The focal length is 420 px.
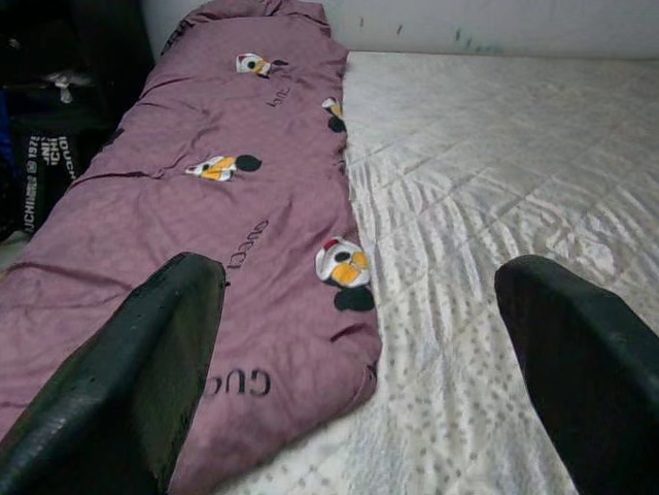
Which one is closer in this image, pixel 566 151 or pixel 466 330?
pixel 466 330

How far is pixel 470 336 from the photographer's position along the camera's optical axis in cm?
52.3

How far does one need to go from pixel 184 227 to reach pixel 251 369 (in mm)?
313

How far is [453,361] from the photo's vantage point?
497 millimetres

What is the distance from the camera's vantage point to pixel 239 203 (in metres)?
0.67

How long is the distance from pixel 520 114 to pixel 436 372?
0.78m

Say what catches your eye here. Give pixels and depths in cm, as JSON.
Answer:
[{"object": "mattress", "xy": [493, 185], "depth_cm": 77.5}]

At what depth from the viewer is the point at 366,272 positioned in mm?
578

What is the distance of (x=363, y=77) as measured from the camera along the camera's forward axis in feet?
3.81

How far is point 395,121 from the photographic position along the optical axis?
963 mm

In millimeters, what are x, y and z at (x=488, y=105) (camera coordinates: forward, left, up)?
(1044, -399, 349)

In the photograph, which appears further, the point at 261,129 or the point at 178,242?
the point at 261,129

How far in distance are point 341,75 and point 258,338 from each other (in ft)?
2.94

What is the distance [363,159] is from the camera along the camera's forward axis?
2.737ft

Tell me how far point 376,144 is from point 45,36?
0.83 meters

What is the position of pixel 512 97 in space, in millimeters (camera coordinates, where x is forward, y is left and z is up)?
(1088, -478, 386)

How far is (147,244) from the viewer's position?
23.55 inches

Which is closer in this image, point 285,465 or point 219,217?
point 285,465
